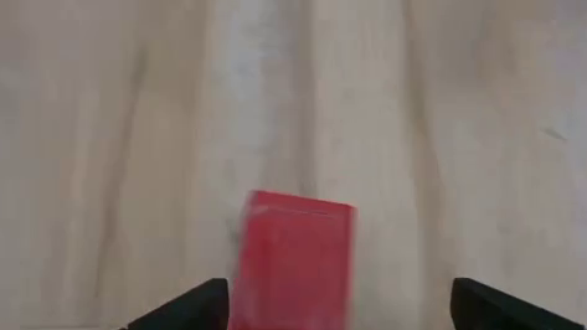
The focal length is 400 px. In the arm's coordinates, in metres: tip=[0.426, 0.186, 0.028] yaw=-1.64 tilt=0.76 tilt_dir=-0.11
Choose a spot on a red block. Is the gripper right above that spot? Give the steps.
Red block: pixel (288, 298)
Going straight down, the gripper lands at: (335, 298)
Error right in the picture ~ -0.014 m
Error up in the picture ~ 0.000 m
Picture right, in the arm's axes = (cos(yaw), sin(yaw)) = (cos(-1.64), sin(-1.64)) = (-0.069, -0.998)
Picture up, in the arm's axes = (-sin(yaw), cos(yaw)) = (0.998, -0.069)
Move = error right * picture right + error up * picture up = -0.014 * (-0.069, -0.998) + 0.000 * (0.998, -0.069) = (0.001, 0.014) m
Goal = tip + move = (0.426, 0.186) + (0.001, 0.014) = (0.427, 0.200) m
Distance to move = sqrt(0.001**2 + 0.014**2) = 0.014 m
Lined up (within 0.02 m)? 0.014 < 0.02, so yes
